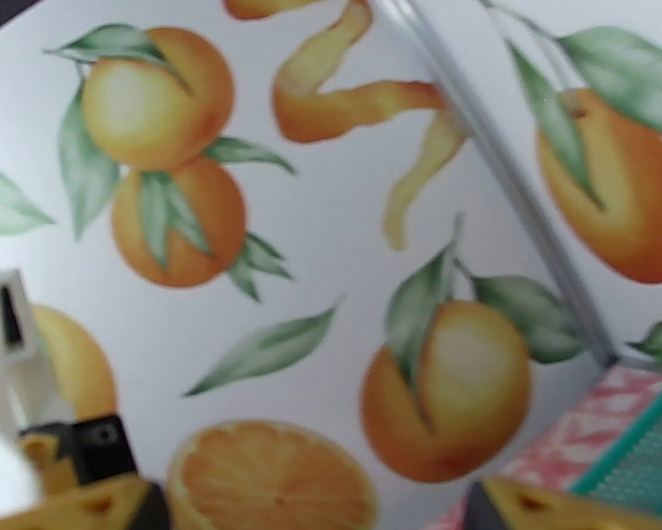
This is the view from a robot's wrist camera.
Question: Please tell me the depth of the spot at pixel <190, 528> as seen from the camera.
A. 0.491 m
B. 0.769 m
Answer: B

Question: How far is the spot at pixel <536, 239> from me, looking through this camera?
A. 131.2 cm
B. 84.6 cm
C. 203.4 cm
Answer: B

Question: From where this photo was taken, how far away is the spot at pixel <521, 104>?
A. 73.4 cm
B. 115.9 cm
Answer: A

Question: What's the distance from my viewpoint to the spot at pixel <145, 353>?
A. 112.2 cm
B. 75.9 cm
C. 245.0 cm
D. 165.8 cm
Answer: B

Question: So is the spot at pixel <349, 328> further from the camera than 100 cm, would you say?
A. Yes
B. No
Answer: B

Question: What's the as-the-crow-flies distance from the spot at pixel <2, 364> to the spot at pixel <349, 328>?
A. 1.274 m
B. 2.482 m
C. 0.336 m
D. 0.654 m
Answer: D

